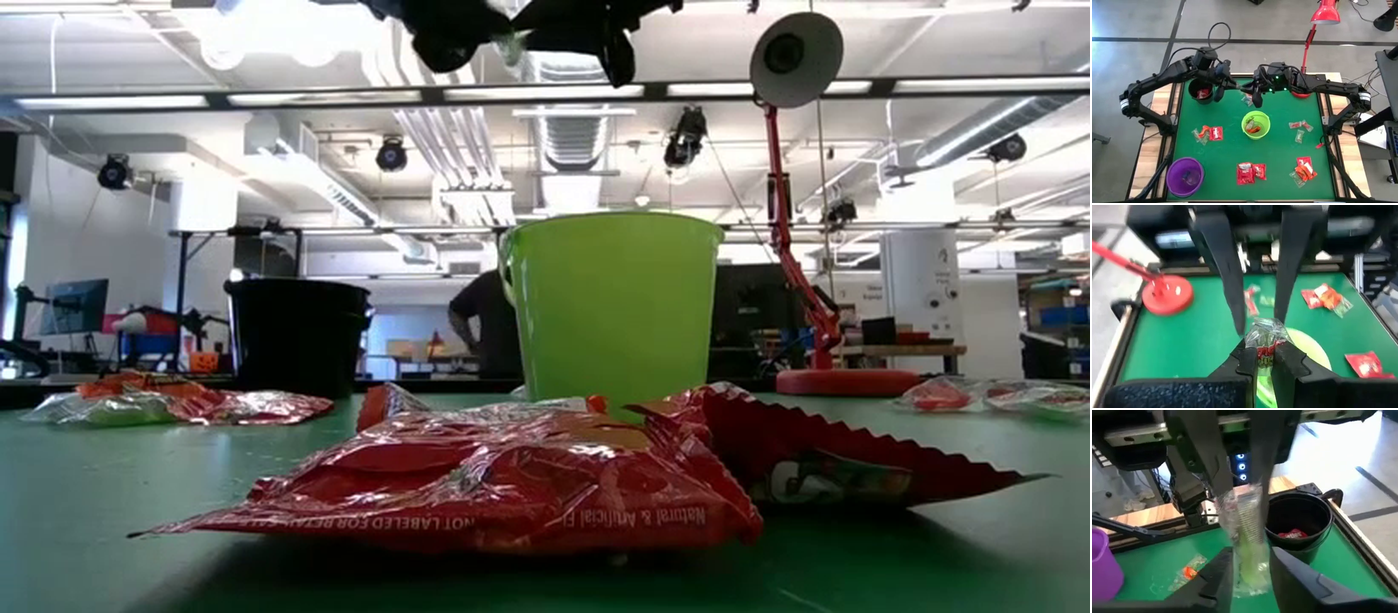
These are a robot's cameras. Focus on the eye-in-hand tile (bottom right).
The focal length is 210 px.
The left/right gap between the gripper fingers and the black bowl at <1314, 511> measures 6.5 in right.
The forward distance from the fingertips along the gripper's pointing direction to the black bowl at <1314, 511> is 14.3 in.
